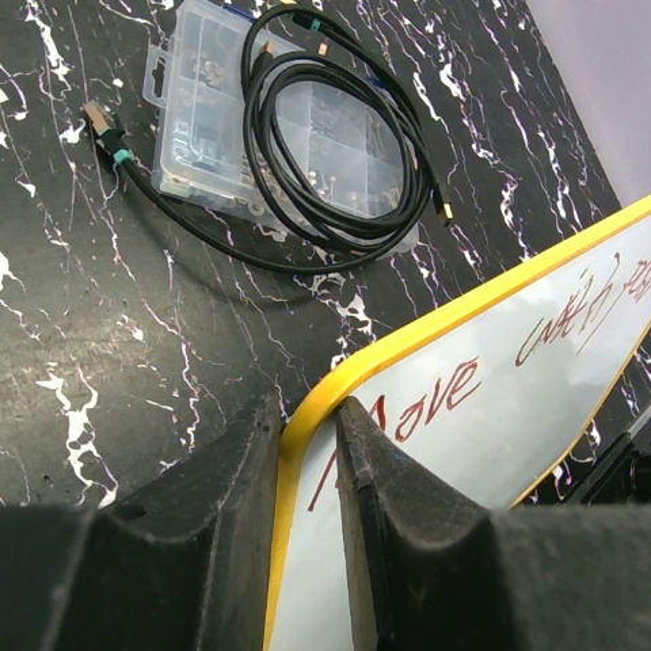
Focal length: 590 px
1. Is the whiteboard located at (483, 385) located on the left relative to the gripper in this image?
No
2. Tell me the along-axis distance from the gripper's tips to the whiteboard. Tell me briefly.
1.6 inches ahead.
